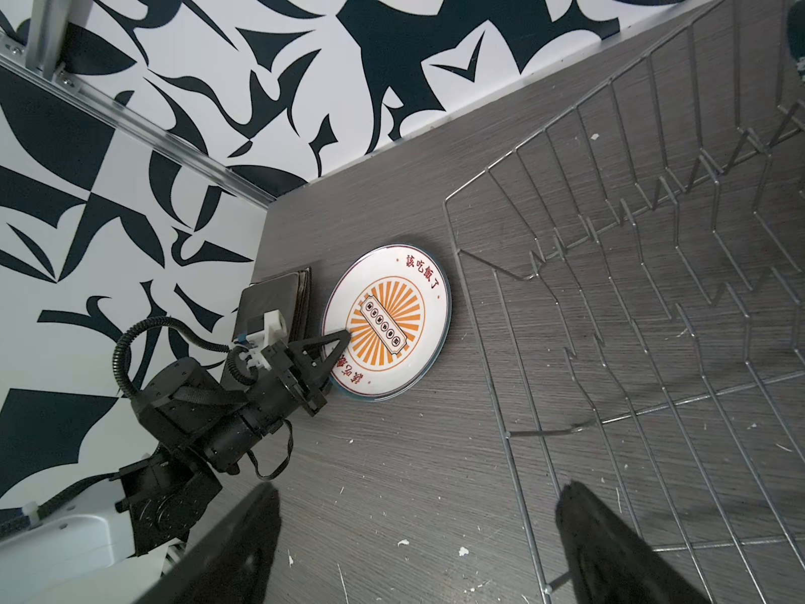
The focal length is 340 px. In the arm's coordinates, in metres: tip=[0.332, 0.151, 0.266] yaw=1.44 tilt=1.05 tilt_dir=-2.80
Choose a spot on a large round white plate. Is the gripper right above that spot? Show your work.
Large round white plate: pixel (390, 303)
Going straight down, the gripper lands at: (608, 474)
Error right in the image: about -0.228 m
Error up in the image: about 0.201 m
Image right, in the arm's axes = (cos(yaw), sin(yaw)) = (cos(1.44), sin(1.44)) = (0.130, 0.991)
Image up, in the arm's axes = (-sin(yaw), cos(yaw)) = (-0.991, 0.130)
Move = error right * image right + error up * image up = -0.228 * (0.130, 0.991) + 0.201 * (-0.991, 0.130) = (-0.229, -0.200) m
New position = tip + move = (0.332, 0.151) + (-0.229, -0.200) = (0.103, -0.049) m
Distance to move = sqrt((-0.229)^2 + (-0.200)^2) = 0.304 m
Lined up (within 0.02 m)? 0.304 >= 0.02, so no
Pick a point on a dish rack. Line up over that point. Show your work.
Dish rack: pixel (692, 269)
Going straight down, the gripper lands at: (608, 474)
Error right in the image: about 0.094 m
Error up in the image: about 0.142 m
Image right, in the arm's axes = (cos(yaw), sin(yaw)) = (cos(1.44), sin(1.44)) = (0.130, 0.991)
Image up, in the arm's axes = (-sin(yaw), cos(yaw)) = (-0.991, 0.130)
Move = error right * image right + error up * image up = 0.094 * (0.130, 0.991) + 0.142 * (-0.991, 0.130) = (-0.129, 0.112) m
New position = tip + move = (0.332, 0.151) + (-0.129, 0.112) = (0.203, 0.263) m
Distance to move = sqrt((-0.129)^2 + 0.112^2) = 0.171 m
Already lined up (within 0.02 m)? 0.171 >= 0.02, so no
